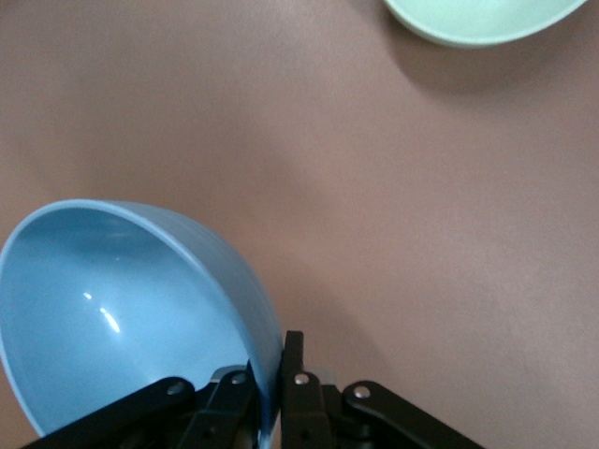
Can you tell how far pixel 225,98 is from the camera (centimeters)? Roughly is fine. 27
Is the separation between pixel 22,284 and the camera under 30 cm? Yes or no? Yes
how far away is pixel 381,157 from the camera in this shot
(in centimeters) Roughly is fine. 26
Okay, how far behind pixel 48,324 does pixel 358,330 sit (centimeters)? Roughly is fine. 11
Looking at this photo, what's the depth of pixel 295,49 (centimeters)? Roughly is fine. 26
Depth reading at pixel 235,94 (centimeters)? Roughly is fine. 27
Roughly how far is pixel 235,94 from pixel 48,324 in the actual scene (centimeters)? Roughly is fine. 19
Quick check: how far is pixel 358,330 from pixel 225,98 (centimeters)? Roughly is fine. 21
